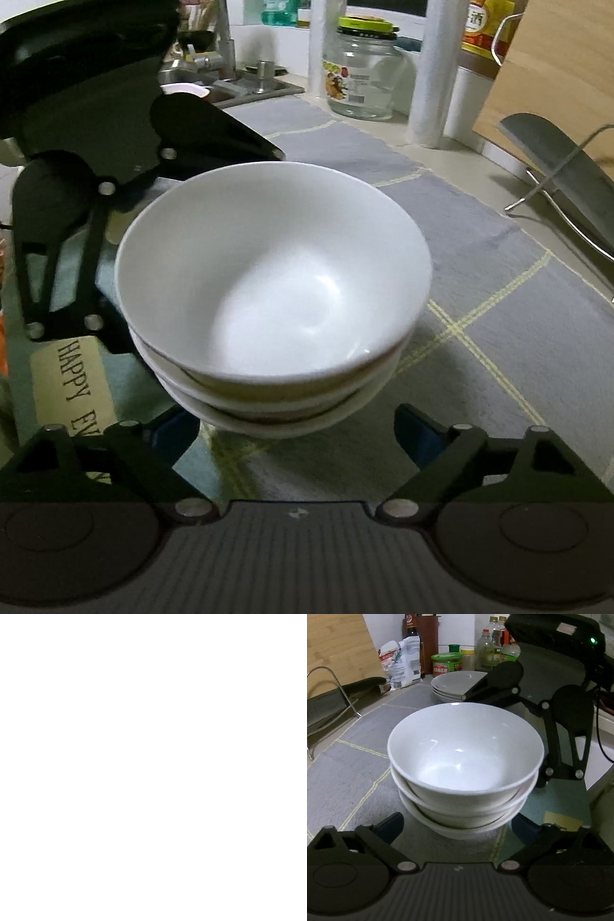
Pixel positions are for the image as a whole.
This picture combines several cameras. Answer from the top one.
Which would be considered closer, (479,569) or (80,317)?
(479,569)

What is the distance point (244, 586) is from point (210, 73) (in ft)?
2.574

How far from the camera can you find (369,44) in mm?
361

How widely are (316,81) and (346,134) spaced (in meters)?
0.182

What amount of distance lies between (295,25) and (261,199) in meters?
0.699

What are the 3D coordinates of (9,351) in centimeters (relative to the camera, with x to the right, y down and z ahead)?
(-21.0, 2.9, 18.0)

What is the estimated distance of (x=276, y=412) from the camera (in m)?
0.098

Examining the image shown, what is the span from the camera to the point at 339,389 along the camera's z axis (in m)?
0.098

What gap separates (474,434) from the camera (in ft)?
0.284

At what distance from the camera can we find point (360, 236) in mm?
152

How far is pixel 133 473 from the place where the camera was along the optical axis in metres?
0.063

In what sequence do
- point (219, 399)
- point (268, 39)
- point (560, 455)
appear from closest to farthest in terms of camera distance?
point (560, 455)
point (219, 399)
point (268, 39)

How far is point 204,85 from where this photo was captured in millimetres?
606

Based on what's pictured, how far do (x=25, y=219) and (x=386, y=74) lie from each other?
1.456 feet

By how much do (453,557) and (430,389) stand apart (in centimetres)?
15.0

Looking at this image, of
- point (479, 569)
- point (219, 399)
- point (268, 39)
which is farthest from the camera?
point (268, 39)

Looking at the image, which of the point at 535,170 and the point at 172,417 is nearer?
the point at 172,417

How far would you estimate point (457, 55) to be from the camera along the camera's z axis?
29.8 centimetres

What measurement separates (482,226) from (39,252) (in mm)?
324

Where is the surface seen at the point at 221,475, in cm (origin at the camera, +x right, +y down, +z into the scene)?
(-3.9, 7.8, 14.7)

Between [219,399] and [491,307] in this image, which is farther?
[491,307]

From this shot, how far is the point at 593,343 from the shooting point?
0.206m

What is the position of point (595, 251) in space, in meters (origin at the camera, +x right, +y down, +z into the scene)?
(0.320, -0.065, 0.288)
